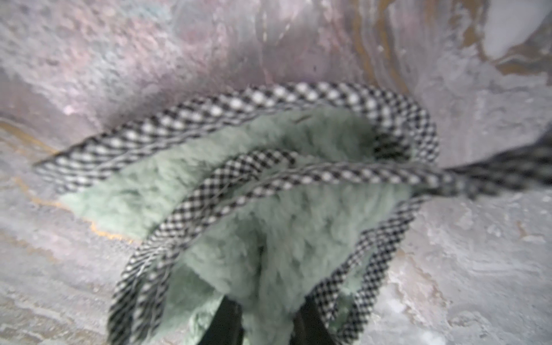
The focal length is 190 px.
Query: i need the depth for the surface at [270, 65]
No need to be exact.
Result: 61 mm
Query: For this photo, is the surface at [93, 243] or the surface at [62, 111] closer to the camera?
Result: the surface at [62, 111]
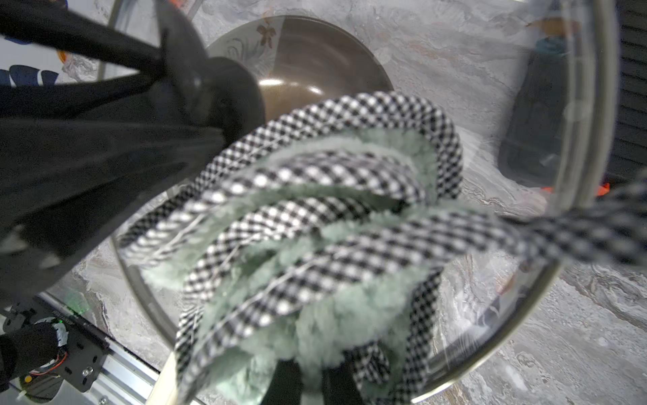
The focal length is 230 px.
Query: i need the depth for the surface at [447, 18]
No need to be exact.
Result: 364 mm
Query: For this photo, is the surface at [452, 29] or the surface at [184, 254] closer to the camera?
Result: the surface at [184, 254]
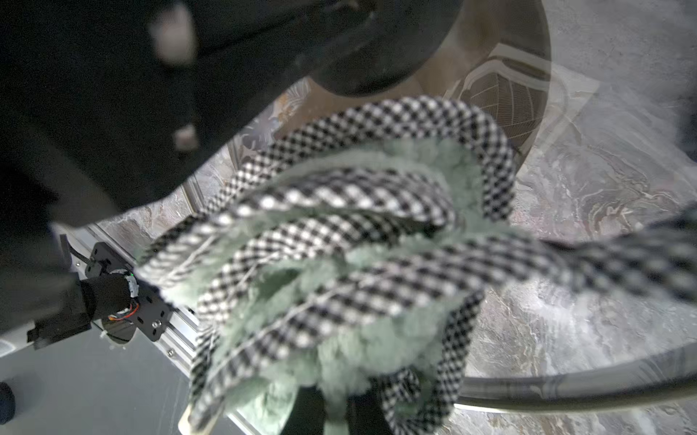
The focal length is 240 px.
Query: i need the depth for the surface at [542, 314]
No need to be exact.
Result: 269 mm
Query: For this photo, is the surface at [170, 382] or the surface at [605, 162] closer to the camera?
Result: the surface at [605, 162]
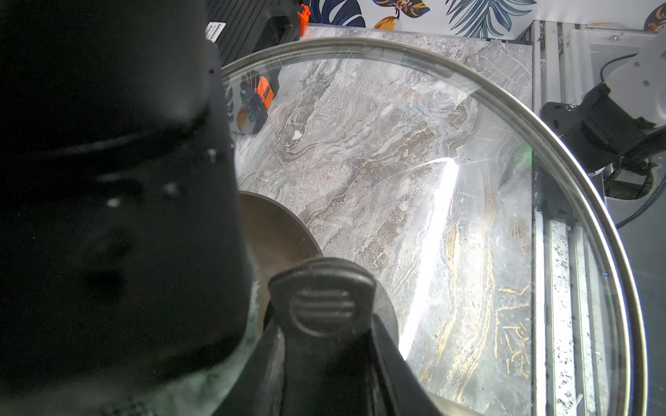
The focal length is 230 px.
Query: i need the depth for the grey marble bench at pixel [360, 162]
No need to be exact.
Result: 412 mm
Query: For this photo, is the surface at [503, 262] or the surface at [400, 140] closer to the camera?
Result: the surface at [503, 262]
